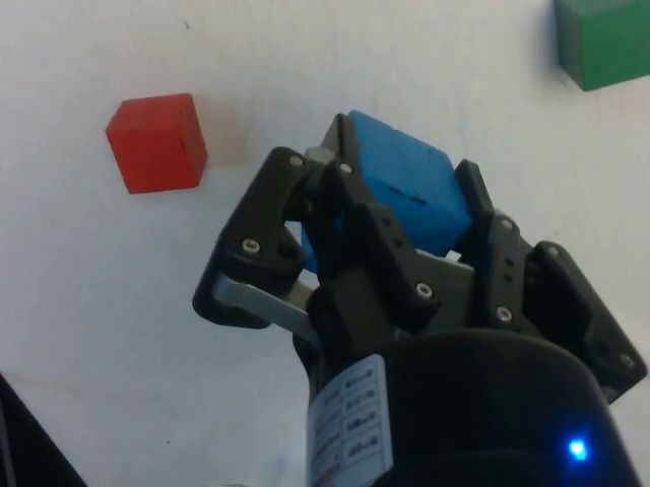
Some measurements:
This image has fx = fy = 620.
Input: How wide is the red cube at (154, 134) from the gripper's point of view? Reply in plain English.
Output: Around 6.6 cm across.
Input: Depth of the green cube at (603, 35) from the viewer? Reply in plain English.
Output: 36.9 cm.
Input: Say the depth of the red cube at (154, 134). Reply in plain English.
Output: Maybe 40.1 cm.
